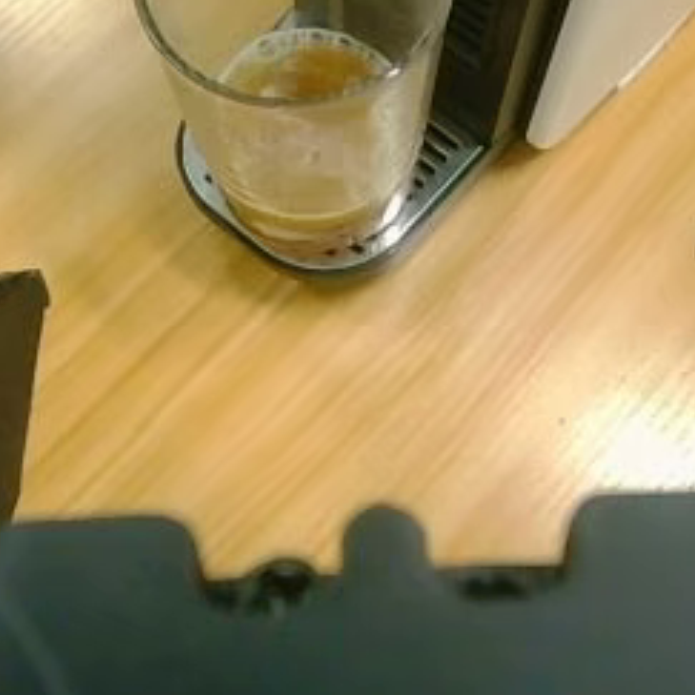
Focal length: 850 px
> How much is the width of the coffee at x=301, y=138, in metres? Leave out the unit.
0.04
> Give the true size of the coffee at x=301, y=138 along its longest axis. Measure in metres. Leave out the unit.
0.06
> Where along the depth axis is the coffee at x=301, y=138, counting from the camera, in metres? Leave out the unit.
0.20
